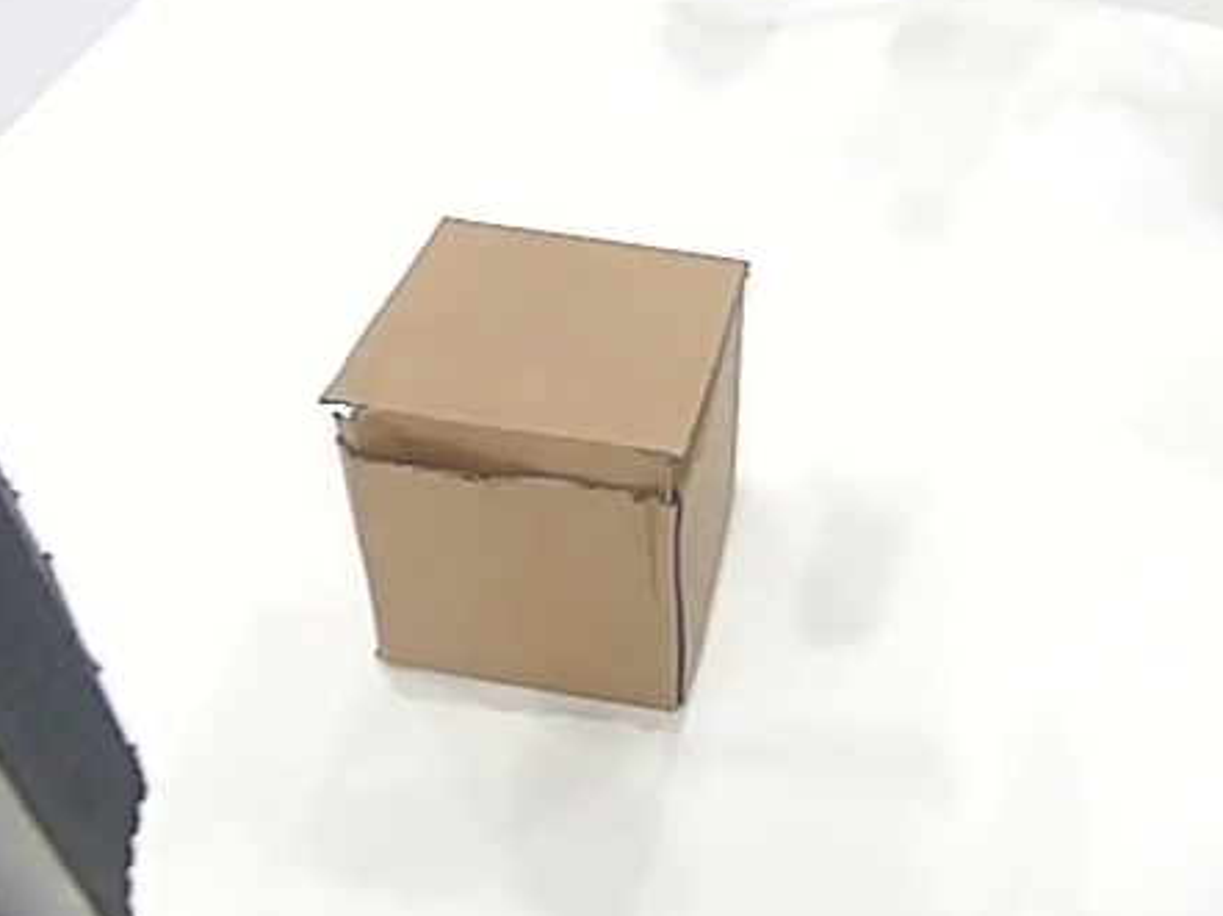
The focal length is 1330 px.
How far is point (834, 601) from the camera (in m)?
0.352
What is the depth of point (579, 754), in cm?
31.9
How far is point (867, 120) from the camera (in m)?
0.517
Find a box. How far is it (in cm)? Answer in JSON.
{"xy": [535, 413], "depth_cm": 28.0}
